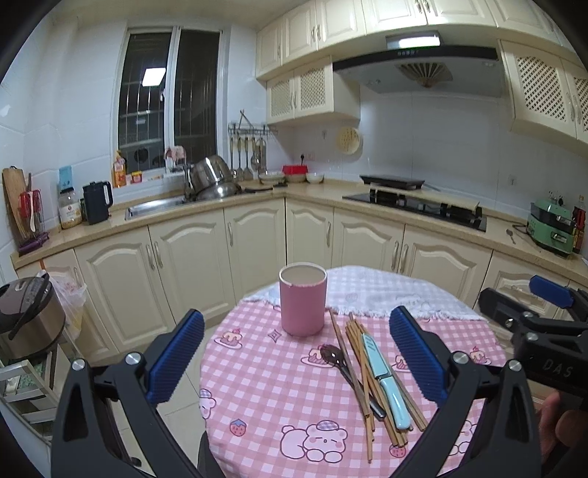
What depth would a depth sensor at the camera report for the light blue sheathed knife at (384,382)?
10.1 inches
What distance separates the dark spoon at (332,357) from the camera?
12.8 inches
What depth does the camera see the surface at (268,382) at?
11.2 inches
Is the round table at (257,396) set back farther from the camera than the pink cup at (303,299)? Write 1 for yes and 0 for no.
0
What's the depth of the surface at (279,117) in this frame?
63.9 inches
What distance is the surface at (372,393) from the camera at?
9.9 inches
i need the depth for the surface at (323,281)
13.8 inches
